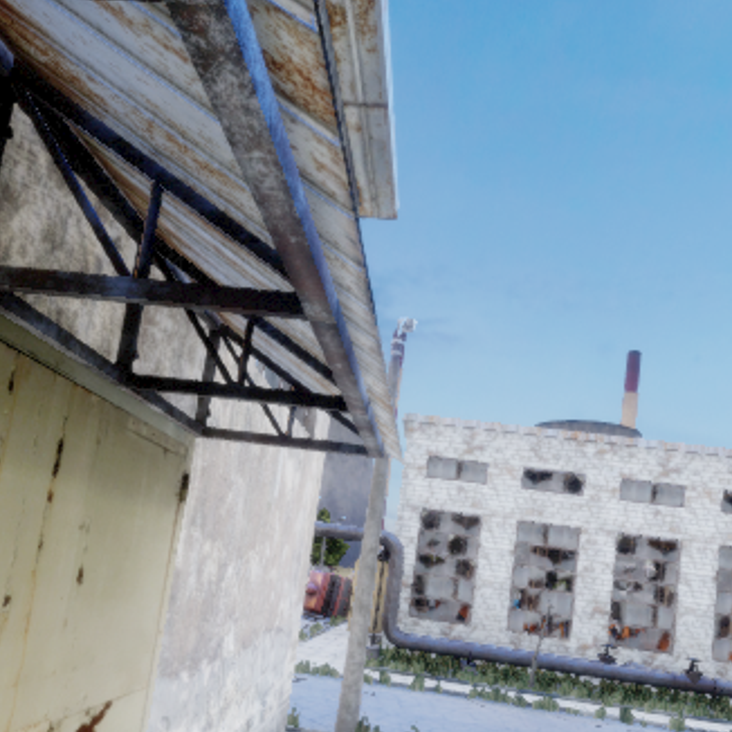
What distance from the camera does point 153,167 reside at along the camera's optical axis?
9.32 ft

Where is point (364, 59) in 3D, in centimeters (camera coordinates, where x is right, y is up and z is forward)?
(-3, 384, 993)

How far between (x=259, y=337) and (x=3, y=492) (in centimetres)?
227

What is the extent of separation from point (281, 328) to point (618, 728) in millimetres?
20970

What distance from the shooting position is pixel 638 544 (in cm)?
4859

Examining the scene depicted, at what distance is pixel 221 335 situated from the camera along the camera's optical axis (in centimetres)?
580

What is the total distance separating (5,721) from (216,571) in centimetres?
326

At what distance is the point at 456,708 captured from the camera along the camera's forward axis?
779 inches

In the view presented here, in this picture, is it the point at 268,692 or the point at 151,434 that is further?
the point at 268,692

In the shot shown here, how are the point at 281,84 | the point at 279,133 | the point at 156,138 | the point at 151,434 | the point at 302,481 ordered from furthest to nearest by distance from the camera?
the point at 302,481 > the point at 151,434 > the point at 156,138 > the point at 279,133 > the point at 281,84

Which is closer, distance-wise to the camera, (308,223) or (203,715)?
(308,223)

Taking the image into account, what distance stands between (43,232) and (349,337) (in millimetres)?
1559

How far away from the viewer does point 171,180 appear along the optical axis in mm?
2819

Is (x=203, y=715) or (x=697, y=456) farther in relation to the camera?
(x=697, y=456)

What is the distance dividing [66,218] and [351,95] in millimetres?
7697

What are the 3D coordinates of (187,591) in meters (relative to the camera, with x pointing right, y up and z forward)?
(-1.48, -1.88, 5.70)

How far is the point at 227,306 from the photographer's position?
8.70ft

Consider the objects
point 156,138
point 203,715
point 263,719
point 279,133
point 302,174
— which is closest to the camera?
point 279,133

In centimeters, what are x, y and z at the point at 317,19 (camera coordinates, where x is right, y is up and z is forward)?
(-8, 55, 125)

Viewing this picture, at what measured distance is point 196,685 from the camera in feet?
20.0

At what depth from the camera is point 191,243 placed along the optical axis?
381 centimetres

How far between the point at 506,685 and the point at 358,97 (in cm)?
2292

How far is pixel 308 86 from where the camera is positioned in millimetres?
1460
